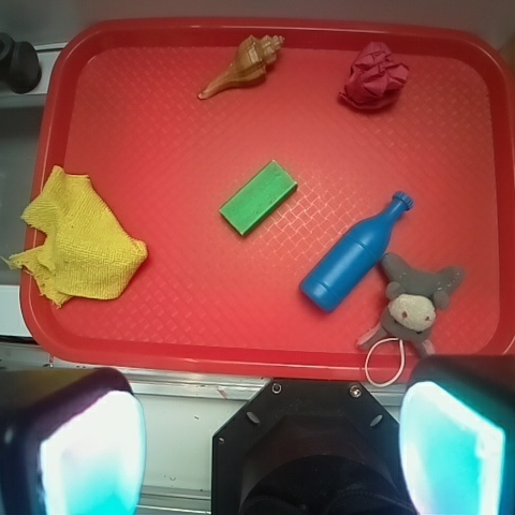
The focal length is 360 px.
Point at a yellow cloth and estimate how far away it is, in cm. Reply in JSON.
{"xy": [88, 258], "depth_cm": 27.2}
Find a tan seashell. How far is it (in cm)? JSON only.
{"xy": [254, 54], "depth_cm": 28.7}
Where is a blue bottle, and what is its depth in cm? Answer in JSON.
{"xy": [359, 249], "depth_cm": 26.3}
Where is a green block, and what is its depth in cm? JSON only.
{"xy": [271, 185], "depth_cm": 28.2}
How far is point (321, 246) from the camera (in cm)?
28.8
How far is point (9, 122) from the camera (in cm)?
31.5
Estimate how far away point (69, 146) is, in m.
0.300
